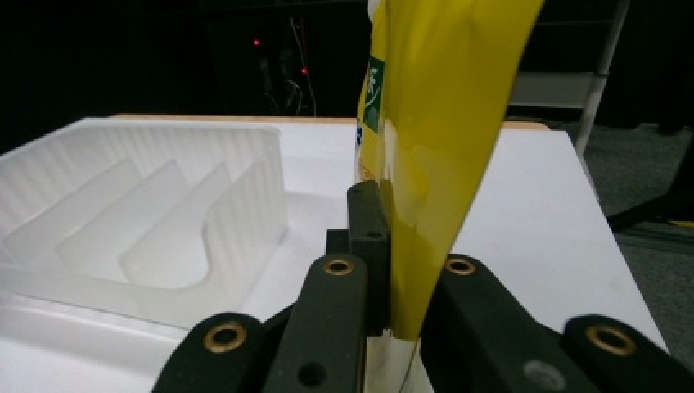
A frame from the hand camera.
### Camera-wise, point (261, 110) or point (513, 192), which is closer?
point (513, 192)

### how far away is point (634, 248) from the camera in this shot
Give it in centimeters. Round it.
114 centimeters

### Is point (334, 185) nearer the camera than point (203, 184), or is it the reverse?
point (203, 184)

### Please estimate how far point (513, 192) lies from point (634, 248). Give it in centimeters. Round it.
112 centimeters

